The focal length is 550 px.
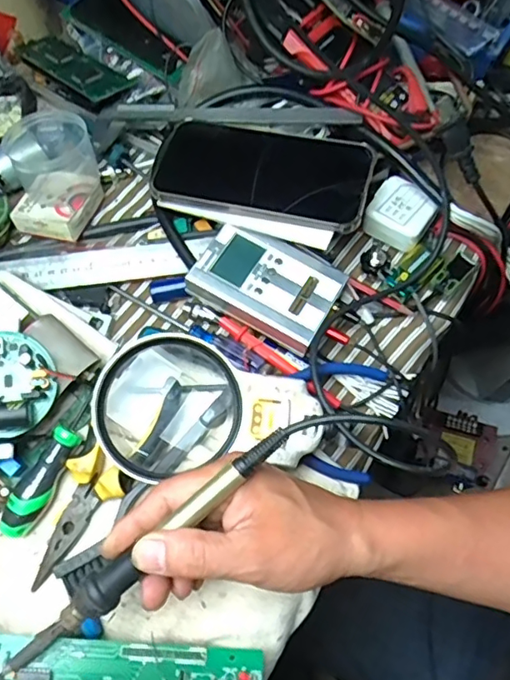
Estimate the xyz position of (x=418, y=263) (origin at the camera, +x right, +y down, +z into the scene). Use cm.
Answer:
(12.8, -5.9, 43.4)

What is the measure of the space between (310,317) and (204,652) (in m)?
0.227

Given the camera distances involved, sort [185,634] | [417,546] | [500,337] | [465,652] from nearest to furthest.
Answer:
[417,546]
[185,634]
[465,652]
[500,337]

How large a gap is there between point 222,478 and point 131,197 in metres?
0.284

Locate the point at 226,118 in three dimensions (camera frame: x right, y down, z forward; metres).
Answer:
(-0.023, -0.178, 0.447)

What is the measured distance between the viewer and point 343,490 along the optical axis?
1.253ft

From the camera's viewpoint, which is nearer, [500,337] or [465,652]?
[465,652]

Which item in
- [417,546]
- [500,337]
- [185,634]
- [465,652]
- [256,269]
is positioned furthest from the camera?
[500,337]

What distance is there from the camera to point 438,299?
436 millimetres

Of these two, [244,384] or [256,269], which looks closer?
[244,384]

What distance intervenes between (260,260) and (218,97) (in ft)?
0.523

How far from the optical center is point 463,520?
0.325 m

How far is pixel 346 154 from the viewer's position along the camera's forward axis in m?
0.431

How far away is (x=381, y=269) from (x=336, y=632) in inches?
13.19

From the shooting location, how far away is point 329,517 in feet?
1.016

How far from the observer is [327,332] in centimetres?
40.9

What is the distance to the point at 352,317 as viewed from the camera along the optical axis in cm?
41.5

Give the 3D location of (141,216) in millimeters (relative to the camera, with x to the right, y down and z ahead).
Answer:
(-97, -105, 470)

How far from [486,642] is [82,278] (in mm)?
436

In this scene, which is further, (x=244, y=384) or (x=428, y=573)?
(x=244, y=384)

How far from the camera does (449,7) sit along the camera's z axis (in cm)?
44.7

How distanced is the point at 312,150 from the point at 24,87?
0.892 feet

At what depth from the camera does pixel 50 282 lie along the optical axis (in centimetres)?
43.6
